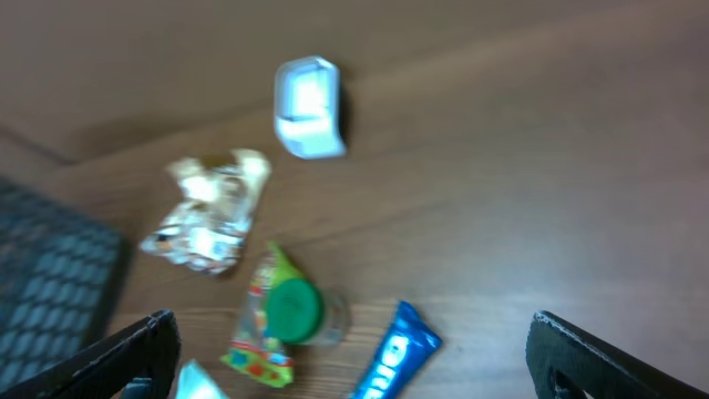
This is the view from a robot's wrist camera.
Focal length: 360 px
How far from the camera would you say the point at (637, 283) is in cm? ~33.2 cm.
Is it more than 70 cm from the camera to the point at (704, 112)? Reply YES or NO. NO.
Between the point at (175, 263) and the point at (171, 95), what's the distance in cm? ~32.4 cm.
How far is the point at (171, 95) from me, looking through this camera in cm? ~69.0 cm.
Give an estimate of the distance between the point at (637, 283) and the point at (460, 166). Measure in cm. ~21.6 cm.
